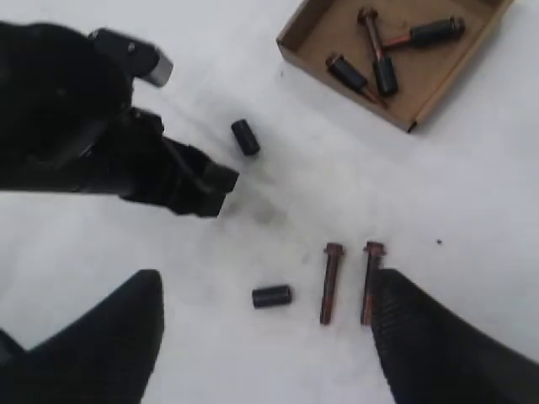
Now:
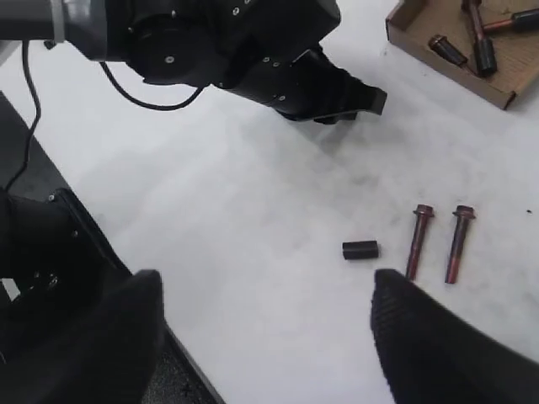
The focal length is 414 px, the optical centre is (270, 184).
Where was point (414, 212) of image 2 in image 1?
[325, 251]
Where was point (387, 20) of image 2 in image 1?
[278, 41]
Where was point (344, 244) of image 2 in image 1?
[254, 292]
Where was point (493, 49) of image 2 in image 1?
[393, 68]
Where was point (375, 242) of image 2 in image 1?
[286, 287]
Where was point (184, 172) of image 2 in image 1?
[70, 220]
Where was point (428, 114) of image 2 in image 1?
[331, 141]
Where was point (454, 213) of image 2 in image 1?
[364, 249]
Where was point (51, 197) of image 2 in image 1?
out of view
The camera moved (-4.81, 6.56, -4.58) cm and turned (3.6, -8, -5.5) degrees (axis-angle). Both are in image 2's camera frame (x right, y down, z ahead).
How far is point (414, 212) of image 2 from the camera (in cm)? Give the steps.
Match in image 1: (325, 251)
Lens distortion: small
Corrected for the turn = (325, 251) rotated by (-3.6, 8, 5.5) degrees = (378, 288)
Parallax in y = 288 - 212 = 76 px
Pixels from centre = 288 - 184 = 104 px
Depth = (focal length * move down - pixels from centre * move ahead) / parallax = (414 * 6.56 - 104 * (-4.58)) / 76 = (2715.84 - (-476.32)) / 76 = 3192.16 / 76 = 42.0 cm
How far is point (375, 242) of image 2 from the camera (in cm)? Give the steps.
Match in image 1: (286, 287)
Lens distortion: small
Corrected for the turn = (286, 287) rotated by (-3.6, 8, 5.5) degrees = (334, 321)
Parallax in y = 321 - 242 = 79 px
Pixels from centre = 321 - 184 = 137 px
Depth = (focal length * move down - pixels from centre * move ahead) / parallax = (414 * 6.56 - 137 * (-4.58)) / 79 = (2715.84 - (-627.46)) / 79 = 3343.3 / 79 = 42.3 cm
